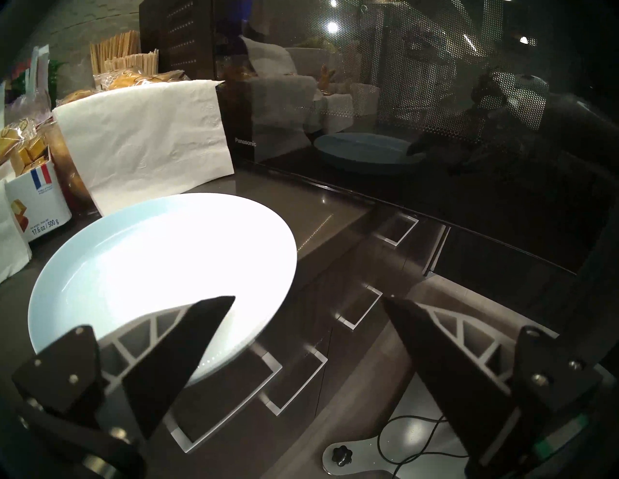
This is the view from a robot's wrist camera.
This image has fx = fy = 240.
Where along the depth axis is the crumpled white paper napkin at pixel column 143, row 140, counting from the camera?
21.4 cm
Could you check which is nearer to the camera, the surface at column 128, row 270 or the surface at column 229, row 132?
the surface at column 128, row 270
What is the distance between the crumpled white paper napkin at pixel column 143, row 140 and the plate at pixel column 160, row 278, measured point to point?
15.1 cm
